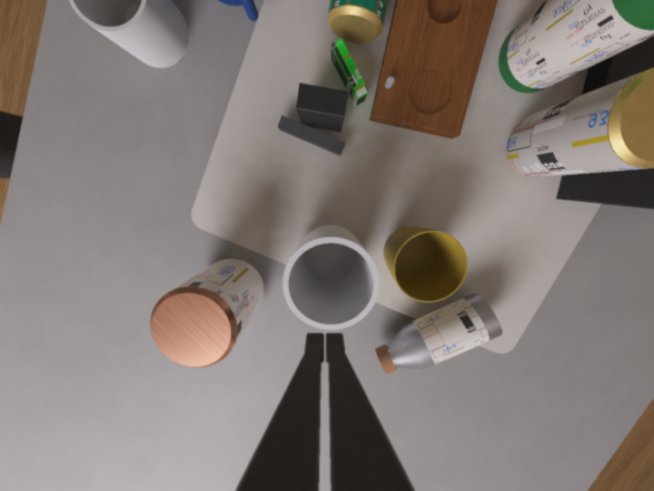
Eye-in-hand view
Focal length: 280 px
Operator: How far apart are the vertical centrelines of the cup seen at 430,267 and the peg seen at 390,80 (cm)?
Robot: 17.7
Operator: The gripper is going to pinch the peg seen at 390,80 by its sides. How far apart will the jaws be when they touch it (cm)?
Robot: 0.7
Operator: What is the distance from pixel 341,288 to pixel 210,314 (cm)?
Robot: 13.5
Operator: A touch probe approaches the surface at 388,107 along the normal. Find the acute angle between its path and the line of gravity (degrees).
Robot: 0
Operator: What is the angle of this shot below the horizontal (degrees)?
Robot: 79
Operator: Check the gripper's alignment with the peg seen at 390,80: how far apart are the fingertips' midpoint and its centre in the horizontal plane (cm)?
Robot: 18.6
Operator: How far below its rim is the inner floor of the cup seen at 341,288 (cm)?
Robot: 10.7
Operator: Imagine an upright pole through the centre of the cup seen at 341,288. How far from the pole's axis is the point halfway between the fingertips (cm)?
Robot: 0.5
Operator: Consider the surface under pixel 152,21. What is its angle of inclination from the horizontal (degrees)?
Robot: 90
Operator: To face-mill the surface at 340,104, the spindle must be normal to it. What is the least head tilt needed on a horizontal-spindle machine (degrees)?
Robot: 89
